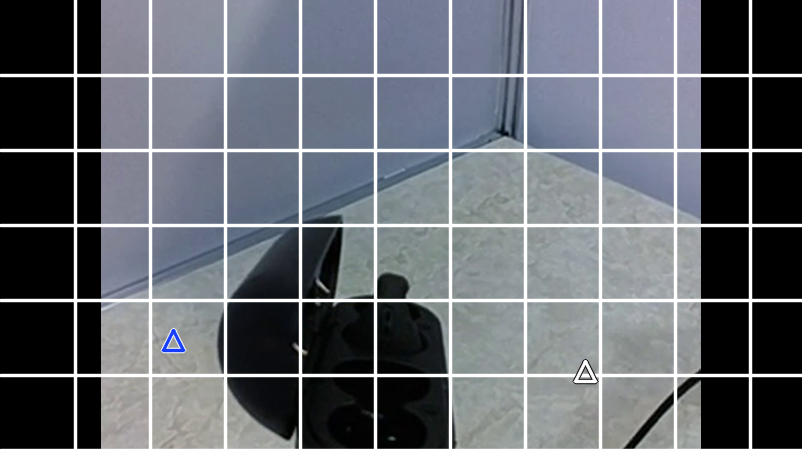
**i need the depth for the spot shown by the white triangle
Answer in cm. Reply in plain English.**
In this image, the depth of the spot shown by the white triangle is roughly 55.2 centimeters.

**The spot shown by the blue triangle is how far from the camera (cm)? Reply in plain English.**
The estimated depth of the spot shown by the blue triangle from the camera is 57.4 centimeters.

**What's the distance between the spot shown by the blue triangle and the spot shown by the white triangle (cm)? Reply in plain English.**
The segment joining the spot shown by the blue triangle and the spot shown by the white triangle has a length of 42.0 centimeters.

